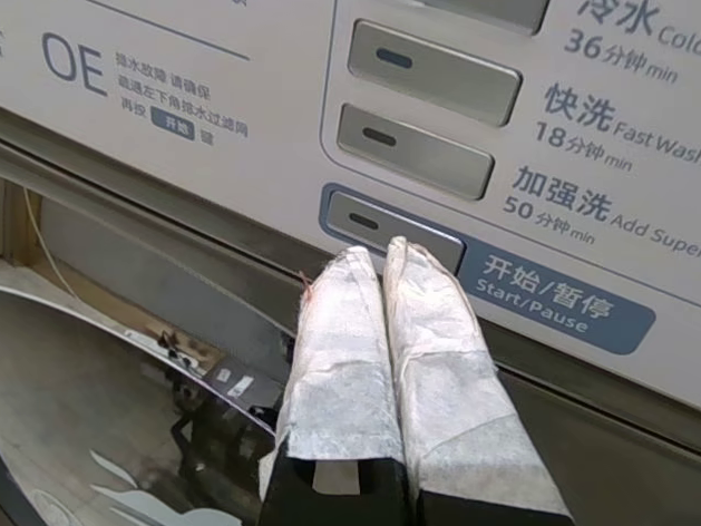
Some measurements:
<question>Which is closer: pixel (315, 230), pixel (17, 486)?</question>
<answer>pixel (315, 230)</answer>
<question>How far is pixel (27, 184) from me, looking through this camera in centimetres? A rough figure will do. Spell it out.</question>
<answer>nineteen centimetres</answer>
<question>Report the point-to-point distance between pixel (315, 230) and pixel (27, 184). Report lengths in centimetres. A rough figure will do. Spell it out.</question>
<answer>nine centimetres</answer>
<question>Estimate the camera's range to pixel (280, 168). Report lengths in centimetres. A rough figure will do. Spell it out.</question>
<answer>fourteen centimetres</answer>
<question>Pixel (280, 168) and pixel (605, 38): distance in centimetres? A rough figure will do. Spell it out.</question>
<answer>seven centimetres</answer>
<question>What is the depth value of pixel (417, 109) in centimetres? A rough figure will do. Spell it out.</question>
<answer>twelve centimetres</answer>
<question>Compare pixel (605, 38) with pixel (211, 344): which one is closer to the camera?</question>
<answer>pixel (605, 38)</answer>
